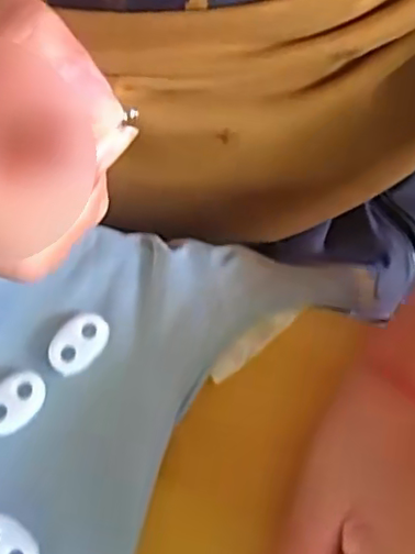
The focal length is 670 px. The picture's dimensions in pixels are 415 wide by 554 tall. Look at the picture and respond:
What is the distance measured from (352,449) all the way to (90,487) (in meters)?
0.081

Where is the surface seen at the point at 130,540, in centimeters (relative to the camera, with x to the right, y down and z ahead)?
(-2.4, 7.7, 20.8)

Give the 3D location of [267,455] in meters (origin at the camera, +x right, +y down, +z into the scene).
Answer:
(0.019, 0.058, 0.231)

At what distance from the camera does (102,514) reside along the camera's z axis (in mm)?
210

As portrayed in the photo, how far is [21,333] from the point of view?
9.00 inches

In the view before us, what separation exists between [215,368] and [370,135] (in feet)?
0.447

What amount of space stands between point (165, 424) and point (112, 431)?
17 millimetres

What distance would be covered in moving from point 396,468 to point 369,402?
0.074 ft

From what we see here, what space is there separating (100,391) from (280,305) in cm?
6.7

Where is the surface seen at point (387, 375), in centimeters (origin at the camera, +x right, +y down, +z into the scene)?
(5.0, 2.6, 19.5)

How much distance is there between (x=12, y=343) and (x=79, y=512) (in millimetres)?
58

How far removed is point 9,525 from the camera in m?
0.208

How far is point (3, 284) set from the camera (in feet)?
0.763

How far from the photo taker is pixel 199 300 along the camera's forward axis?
0.762 ft

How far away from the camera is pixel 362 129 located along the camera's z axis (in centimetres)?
29.2

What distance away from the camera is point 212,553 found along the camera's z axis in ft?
0.735

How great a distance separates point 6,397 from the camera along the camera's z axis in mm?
219

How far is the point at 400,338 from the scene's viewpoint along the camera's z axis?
7.88 inches
